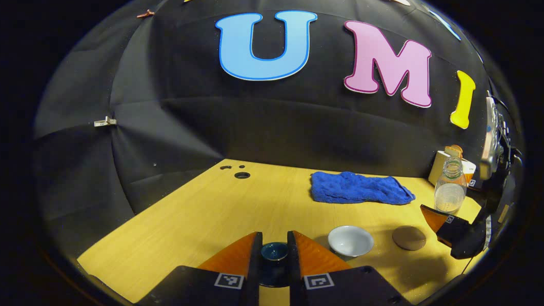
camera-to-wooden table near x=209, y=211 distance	33.6 cm
